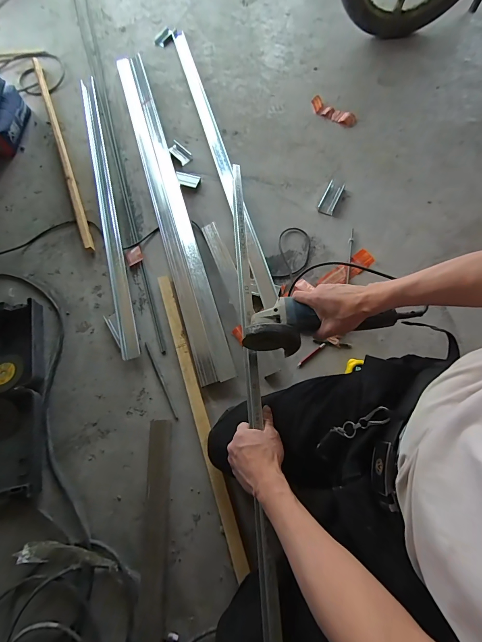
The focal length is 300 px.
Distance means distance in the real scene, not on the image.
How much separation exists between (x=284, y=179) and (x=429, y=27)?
0.957 meters

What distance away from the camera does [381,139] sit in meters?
1.021

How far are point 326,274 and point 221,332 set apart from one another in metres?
0.346

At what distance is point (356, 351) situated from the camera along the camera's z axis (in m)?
0.795

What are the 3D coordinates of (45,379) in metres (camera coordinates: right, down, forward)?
(-0.514, 0.153, 0.799)

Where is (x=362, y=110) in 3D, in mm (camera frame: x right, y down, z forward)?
(429, -747, 1077)

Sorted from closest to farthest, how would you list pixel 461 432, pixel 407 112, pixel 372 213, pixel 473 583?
pixel 473 583
pixel 461 432
pixel 372 213
pixel 407 112

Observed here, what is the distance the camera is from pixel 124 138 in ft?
3.580

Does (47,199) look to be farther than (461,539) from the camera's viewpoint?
Yes

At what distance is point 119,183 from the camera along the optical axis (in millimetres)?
1043

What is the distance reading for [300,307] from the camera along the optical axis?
1.828 ft

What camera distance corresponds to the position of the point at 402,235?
0.900 m

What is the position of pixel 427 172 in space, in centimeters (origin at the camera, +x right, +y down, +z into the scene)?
(59.4, -47.1, 96.7)

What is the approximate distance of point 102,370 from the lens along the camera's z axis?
0.811 meters

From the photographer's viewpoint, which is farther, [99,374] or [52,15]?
[52,15]

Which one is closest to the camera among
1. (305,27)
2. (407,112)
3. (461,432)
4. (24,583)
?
(461,432)

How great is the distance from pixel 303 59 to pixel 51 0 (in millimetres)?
1218

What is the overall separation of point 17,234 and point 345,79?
1.273 metres

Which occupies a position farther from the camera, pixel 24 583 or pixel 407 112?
pixel 407 112

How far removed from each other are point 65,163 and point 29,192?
159mm

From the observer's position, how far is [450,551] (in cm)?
25.9

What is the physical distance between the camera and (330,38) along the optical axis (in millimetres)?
1268

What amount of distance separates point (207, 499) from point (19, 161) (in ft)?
4.227
